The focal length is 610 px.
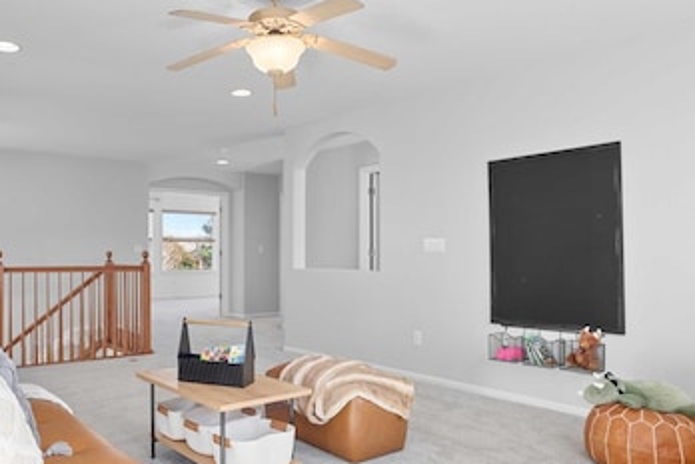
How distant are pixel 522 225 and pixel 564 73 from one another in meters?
1.08

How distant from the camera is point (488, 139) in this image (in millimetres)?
4941

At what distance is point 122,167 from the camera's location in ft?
28.9

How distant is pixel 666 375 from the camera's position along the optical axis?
13.3ft

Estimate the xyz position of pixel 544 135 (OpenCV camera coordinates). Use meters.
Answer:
(1.36, -0.68, 4.63)

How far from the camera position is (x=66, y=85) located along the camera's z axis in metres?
4.77

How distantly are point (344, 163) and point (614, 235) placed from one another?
3890 millimetres

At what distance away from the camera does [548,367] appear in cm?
454

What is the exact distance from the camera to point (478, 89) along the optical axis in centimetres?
502

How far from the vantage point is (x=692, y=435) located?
10.6 ft

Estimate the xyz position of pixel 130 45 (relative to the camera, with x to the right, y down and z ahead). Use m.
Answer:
(-1.44, -1.23, 3.89)

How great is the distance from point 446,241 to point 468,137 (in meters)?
0.85

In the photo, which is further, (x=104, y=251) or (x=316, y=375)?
(x=104, y=251)

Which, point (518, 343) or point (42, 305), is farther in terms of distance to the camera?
point (42, 305)

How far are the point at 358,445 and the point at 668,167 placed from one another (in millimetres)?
2553

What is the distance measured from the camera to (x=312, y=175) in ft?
25.9

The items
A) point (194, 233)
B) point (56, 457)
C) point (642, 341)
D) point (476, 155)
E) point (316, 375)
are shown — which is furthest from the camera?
point (194, 233)

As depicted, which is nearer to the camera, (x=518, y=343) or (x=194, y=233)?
(x=518, y=343)

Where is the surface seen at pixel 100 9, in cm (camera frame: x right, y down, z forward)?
(-140, -126, 331)

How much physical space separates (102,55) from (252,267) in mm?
6781

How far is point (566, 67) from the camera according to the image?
4.52 meters

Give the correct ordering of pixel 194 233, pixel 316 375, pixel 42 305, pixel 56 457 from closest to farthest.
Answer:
pixel 56 457 < pixel 316 375 < pixel 42 305 < pixel 194 233

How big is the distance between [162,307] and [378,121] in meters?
7.63
